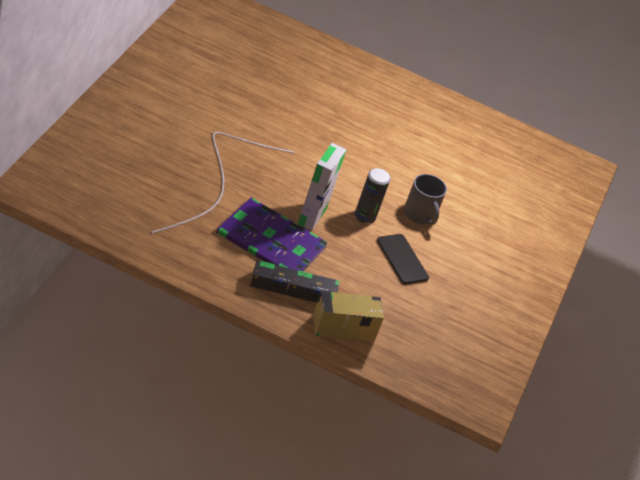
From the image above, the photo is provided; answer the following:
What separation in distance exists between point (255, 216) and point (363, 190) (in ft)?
0.843

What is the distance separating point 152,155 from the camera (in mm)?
3345

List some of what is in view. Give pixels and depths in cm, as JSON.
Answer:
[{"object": "book", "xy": [271, 236], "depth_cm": 322.6}, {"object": "box", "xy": [291, 281], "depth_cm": 310.6}]

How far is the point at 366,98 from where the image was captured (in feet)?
12.134

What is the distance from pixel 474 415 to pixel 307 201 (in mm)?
621

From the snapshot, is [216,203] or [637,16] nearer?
[216,203]

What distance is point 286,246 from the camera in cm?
321.5

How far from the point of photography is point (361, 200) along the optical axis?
331.8 cm

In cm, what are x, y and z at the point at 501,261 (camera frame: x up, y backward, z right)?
(-5.0, -337.4, 42.5)

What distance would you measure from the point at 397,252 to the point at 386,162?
1.056ft

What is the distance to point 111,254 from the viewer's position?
3088mm

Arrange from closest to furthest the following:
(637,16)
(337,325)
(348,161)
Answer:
(337,325) < (348,161) < (637,16)

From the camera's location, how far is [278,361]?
12.524 ft

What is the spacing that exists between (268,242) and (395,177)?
17.52 inches

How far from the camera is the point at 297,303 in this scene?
3116 mm

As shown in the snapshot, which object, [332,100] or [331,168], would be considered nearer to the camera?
[331,168]

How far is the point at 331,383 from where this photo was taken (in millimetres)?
3807

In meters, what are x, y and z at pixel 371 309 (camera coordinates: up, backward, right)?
(-0.147, -3.049, 0.109)
